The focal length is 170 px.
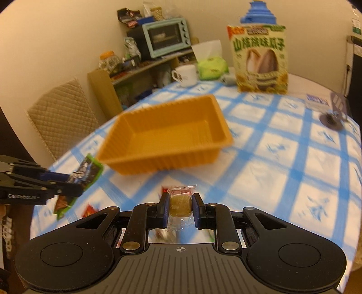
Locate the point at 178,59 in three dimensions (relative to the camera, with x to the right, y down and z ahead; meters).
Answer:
(-0.020, -0.788, 1.223)

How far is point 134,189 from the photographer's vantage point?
327 millimetres

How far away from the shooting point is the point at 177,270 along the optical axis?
45 millimetres

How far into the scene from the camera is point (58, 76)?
904 mm

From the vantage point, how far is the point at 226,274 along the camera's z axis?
0.042 m

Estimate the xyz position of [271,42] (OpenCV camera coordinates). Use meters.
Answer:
(0.280, -0.354, 0.380)

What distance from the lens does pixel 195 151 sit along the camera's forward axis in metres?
0.280

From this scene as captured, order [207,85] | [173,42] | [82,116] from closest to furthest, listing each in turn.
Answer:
[207,85]
[82,116]
[173,42]

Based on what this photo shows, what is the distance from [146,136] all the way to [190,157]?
0.625 ft

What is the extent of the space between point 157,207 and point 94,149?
456 millimetres

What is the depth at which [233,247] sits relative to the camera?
0.182 feet

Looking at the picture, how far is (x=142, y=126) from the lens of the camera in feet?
1.528

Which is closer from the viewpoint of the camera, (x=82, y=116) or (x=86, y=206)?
(x=86, y=206)

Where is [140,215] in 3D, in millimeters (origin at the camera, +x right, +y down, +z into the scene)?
(-21, 30, 81)

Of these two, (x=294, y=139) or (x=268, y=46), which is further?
(x=268, y=46)

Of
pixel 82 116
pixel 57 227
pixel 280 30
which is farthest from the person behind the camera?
pixel 82 116

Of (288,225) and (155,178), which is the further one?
(155,178)

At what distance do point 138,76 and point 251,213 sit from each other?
1601 millimetres

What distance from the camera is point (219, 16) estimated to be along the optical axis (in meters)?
0.951

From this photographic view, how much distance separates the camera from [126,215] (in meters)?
0.086

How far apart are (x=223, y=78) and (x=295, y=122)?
36.0 cm

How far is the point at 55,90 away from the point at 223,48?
129.8cm

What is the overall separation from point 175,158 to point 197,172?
0.052m
